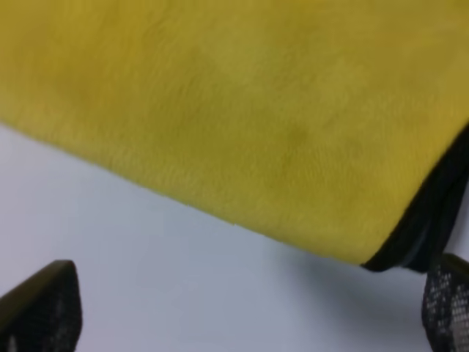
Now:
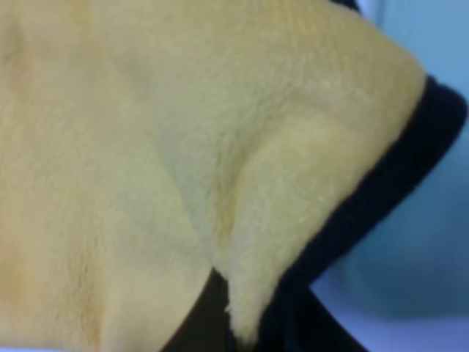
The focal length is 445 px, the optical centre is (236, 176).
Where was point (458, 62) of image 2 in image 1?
out of view
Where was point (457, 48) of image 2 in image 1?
out of view
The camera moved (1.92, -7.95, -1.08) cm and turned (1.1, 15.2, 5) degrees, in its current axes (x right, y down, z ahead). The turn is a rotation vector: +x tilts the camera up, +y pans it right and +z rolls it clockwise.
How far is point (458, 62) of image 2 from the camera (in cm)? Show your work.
Same point in image 1: out of view, so can't triangulate
Estimated depth ~ 21.6 cm
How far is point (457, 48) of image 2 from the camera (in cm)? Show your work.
Same point in image 1: out of view, so can't triangulate
Estimated depth ~ 21.5 cm
